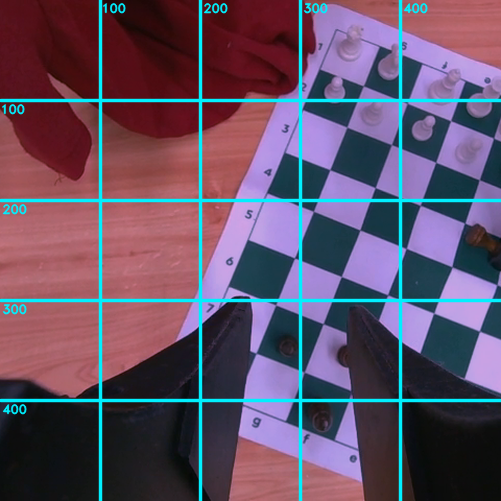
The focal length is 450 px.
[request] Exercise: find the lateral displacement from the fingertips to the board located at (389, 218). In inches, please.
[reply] About 2.6 inches right.
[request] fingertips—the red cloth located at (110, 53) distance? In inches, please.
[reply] 7.0 inches in a straight line.
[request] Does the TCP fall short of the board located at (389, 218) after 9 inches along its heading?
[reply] no
